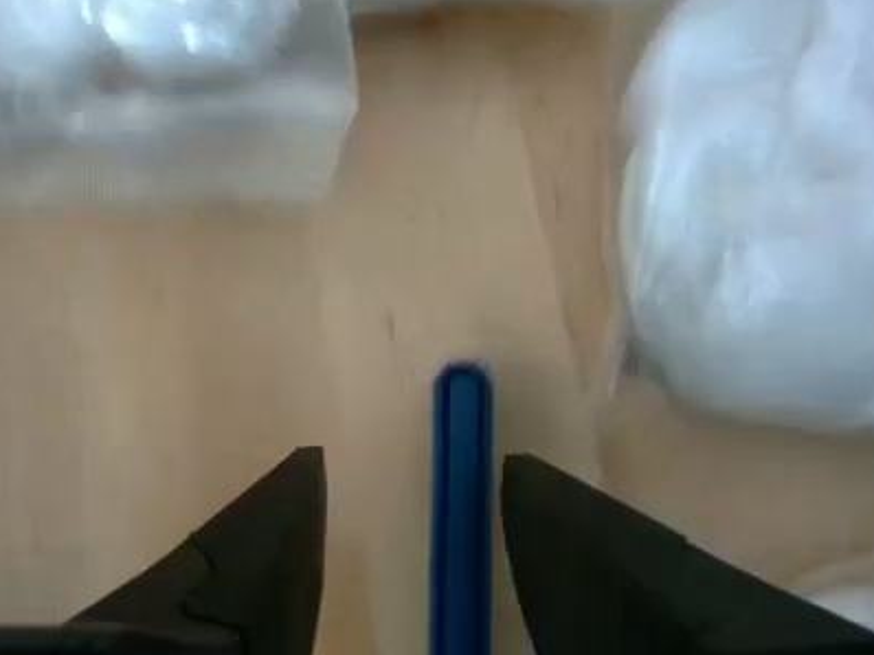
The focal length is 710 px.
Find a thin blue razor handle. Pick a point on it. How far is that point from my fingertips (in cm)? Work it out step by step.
Where the fingertips would meet: at (416, 480), depth: about 11.0 cm
Thin blue razor handle: at (460, 502), depth: about 12.4 cm
Ahead = object depth - fingertip depth = 12.4 - 11.0 = 1.4 cm
Right of the fingertips: about 0.9 cm
Down from the fingertips: about 0.6 cm
Distance = sqrt(ahead^2 + right^2 + down^2) = sqrt(1.4^2 + 0.9^2 + 0.6^2) = 1.8 cm
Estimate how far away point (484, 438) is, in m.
0.125
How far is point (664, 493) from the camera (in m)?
0.122
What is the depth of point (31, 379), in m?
0.137
